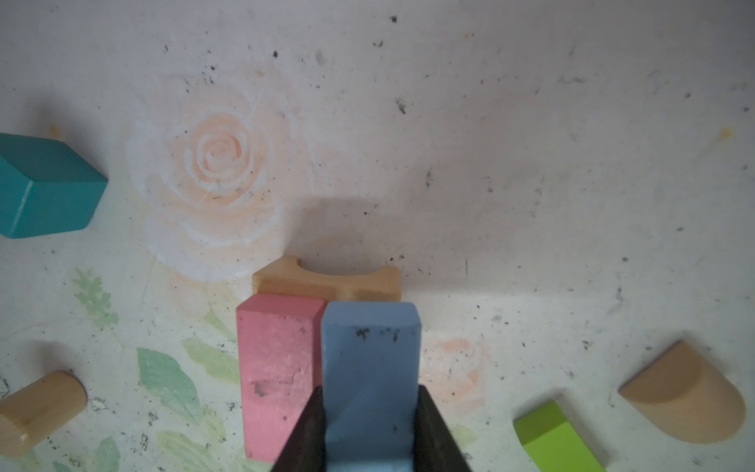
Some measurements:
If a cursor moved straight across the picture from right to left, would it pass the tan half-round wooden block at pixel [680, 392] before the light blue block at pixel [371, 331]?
Yes
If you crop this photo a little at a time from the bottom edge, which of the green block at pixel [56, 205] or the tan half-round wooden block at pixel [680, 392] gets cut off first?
The tan half-round wooden block
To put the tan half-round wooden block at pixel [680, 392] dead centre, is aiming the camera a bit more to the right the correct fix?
Yes
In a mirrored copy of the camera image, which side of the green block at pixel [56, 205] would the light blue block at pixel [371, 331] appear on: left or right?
Left
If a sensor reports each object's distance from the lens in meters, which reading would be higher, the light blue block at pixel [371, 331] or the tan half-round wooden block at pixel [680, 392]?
The tan half-round wooden block
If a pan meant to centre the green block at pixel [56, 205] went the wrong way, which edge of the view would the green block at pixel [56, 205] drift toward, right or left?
Left
